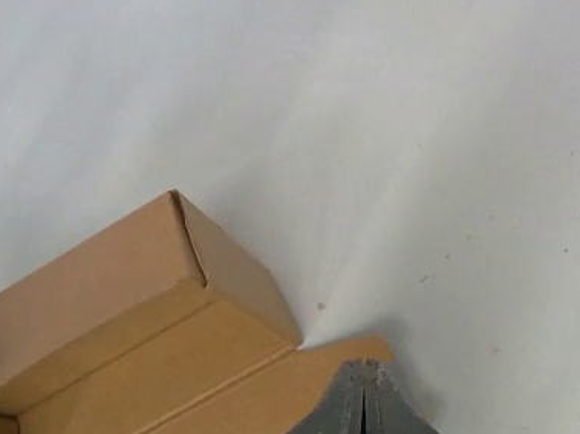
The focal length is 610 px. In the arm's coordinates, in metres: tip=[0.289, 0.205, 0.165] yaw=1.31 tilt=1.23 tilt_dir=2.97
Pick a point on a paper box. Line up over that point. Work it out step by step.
Paper box: at (135, 364)
Going straight down, the gripper lands at: (449, 432)
Error right in the image ≈ -0.172 m
Error up in the image ≈ 0.042 m
Image right, in the arm's axes = (cos(yaw), sin(yaw)) = (cos(1.31), sin(1.31)) = (0.258, 0.966)
Image up, in the arm's axes = (-sin(yaw), cos(yaw)) = (-0.966, 0.258)
Move = error right × image right + error up × image up = -0.172 × (0.258, 0.966) + 0.042 × (-0.966, 0.258) = (-0.085, -0.155) m
Target = tip + move = (0.289, 0.205) + (-0.085, -0.155) = (0.204, 0.050) m
Length of the move = √((-0.085)² + (-0.155)²) = 0.177 m
Lined up to begin with (within 0.02 m)? 0.177 ≥ 0.02, so no
